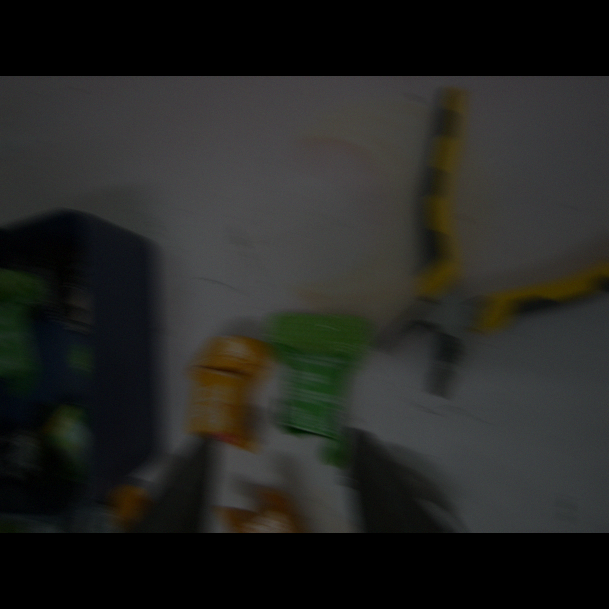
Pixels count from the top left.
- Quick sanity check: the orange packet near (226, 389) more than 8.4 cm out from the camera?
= Yes
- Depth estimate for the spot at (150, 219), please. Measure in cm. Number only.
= 21.6
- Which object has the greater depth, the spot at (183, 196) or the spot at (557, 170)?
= spot at (183, 196)
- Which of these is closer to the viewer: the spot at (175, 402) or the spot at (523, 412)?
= spot at (523, 412)
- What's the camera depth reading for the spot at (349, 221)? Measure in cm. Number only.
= 18.7
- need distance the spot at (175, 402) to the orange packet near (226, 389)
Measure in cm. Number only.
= 6.0
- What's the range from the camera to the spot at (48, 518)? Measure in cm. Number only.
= 14.1
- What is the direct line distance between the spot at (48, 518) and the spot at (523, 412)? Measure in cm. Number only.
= 28.6
